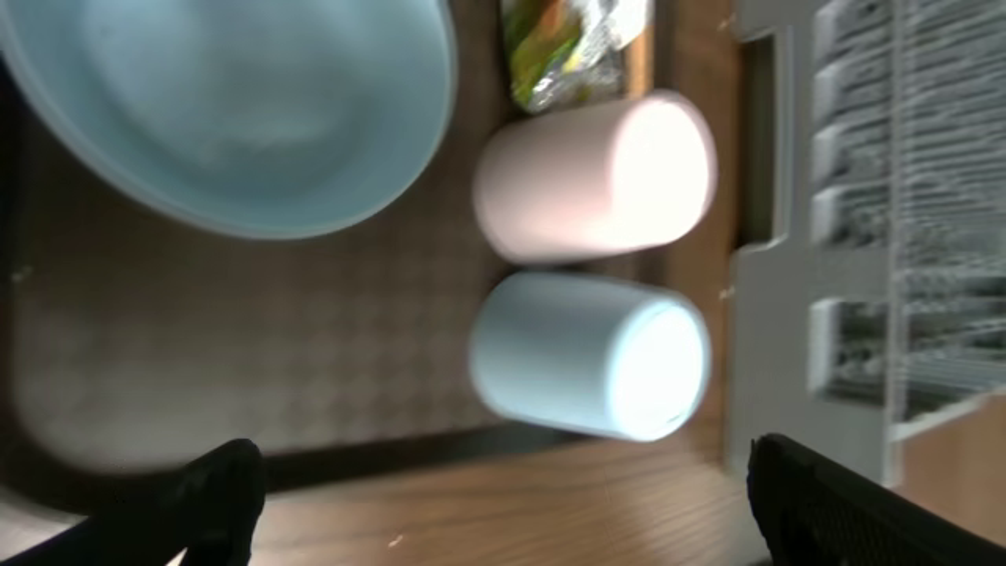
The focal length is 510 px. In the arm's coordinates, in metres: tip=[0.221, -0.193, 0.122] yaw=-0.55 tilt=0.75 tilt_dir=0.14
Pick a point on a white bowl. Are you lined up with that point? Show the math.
White bowl: at (253, 109)
Going straight down, the gripper lands at: (310, 365)
Offset right in the picture ~ -0.022 m
Offset up in the picture ~ 0.097 m
Picture right, in the arm's axes = (cos(yaw), sin(yaw)) = (cos(-0.55), sin(-0.55)) = (0.853, -0.523)
Picture up, in the arm's axes = (-sin(yaw), cos(yaw)) = (0.523, 0.853)
Move = offset right * picture right + offset up * picture up = -0.022 * (0.853, -0.523) + 0.097 * (0.523, 0.853) = (0.032, 0.094) m
Target = tip + move = (0.221, -0.193) + (0.032, 0.094) = (0.253, -0.099) m
Length of the move = sqrt(0.032**2 + 0.094**2) = 0.099 m
Lined up (within 0.02 m)? 0.099 >= 0.02, so no
